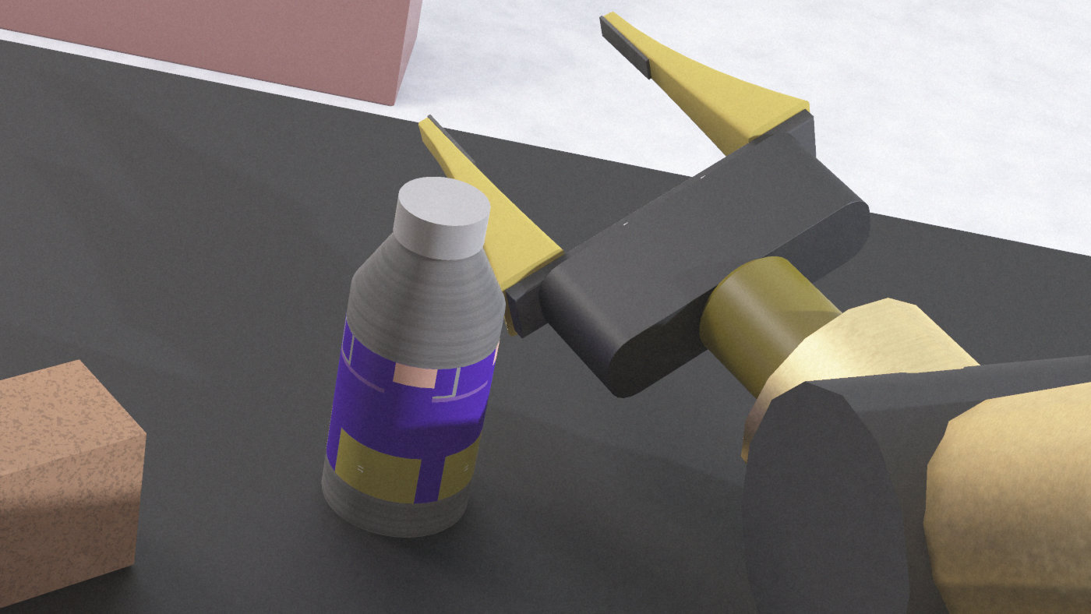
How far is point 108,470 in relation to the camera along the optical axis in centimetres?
71.6

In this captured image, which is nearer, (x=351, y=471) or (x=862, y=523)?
(x=862, y=523)

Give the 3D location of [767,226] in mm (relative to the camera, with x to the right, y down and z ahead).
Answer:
(78, -28, 803)

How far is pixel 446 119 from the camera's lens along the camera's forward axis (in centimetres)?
239.7

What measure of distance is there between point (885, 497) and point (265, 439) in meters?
0.24

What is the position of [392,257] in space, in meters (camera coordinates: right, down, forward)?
(-0.049, -0.016, 0.742)

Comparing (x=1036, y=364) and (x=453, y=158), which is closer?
(x=1036, y=364)

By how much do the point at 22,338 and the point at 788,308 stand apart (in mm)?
282

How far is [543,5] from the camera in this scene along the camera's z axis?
104.89 inches

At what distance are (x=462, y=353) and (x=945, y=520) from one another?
17.5 centimetres

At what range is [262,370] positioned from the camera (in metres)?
0.85

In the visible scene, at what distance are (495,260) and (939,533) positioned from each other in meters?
0.22

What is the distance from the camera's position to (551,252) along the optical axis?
2.655 feet

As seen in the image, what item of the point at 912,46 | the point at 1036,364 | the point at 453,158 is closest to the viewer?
the point at 1036,364

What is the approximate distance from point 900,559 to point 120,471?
0.24m

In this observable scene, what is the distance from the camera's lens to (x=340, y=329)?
2.888ft

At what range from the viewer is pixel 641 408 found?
2.858ft

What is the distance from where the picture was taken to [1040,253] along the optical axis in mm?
1024

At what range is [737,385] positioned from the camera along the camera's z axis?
2.938ft

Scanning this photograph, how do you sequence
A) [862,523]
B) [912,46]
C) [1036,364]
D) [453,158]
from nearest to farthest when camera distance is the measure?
[862,523] < [1036,364] < [453,158] < [912,46]

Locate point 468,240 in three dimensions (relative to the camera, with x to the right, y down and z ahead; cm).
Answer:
(-2.5, -2.1, 73.4)

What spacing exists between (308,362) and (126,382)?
7.0 cm

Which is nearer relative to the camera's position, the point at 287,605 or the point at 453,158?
the point at 287,605
